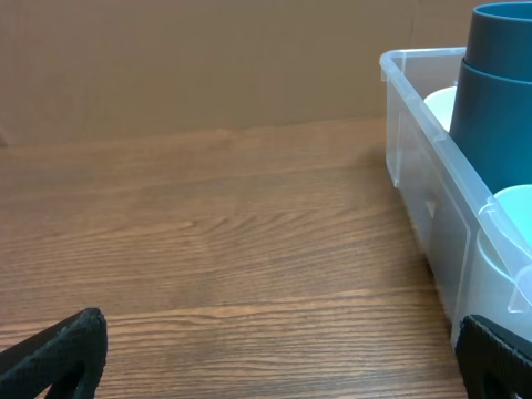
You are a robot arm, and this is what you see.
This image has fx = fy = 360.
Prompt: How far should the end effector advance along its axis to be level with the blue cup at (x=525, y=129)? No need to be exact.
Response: 0.13m forward.

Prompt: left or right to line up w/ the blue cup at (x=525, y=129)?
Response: I'd say right.

